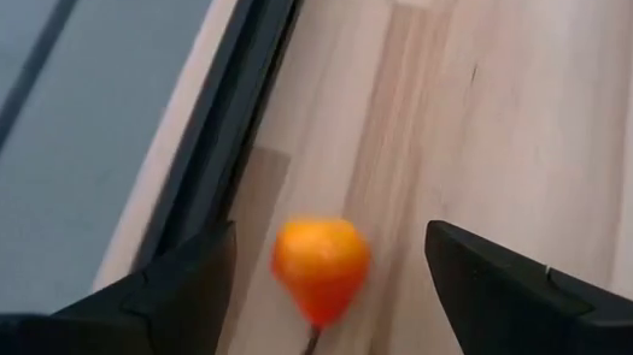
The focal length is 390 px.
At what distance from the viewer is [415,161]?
0.143m

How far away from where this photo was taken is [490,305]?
0.262ft

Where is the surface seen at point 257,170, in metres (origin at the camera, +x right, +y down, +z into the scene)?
(-0.022, -0.003, 0.145)

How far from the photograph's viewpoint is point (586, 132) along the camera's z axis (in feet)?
0.468

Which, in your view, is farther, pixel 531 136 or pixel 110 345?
pixel 531 136

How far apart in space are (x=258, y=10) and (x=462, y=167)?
0.097m

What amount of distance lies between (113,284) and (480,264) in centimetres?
7.1

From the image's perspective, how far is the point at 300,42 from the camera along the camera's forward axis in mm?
159

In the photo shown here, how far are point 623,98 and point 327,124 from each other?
108 mm

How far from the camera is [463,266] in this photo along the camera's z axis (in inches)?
3.50

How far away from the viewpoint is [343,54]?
0.157 m

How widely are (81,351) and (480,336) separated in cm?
7.5

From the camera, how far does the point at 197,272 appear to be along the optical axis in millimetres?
76

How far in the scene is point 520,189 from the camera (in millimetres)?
138

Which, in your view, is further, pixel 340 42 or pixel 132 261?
pixel 340 42

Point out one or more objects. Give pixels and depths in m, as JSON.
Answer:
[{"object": "small orange-red fruit", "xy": [321, 268], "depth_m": 0.109}]

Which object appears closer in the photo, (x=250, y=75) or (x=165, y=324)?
(x=165, y=324)

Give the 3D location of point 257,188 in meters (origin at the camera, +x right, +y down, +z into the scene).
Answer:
(-0.022, 0.004, 0.144)
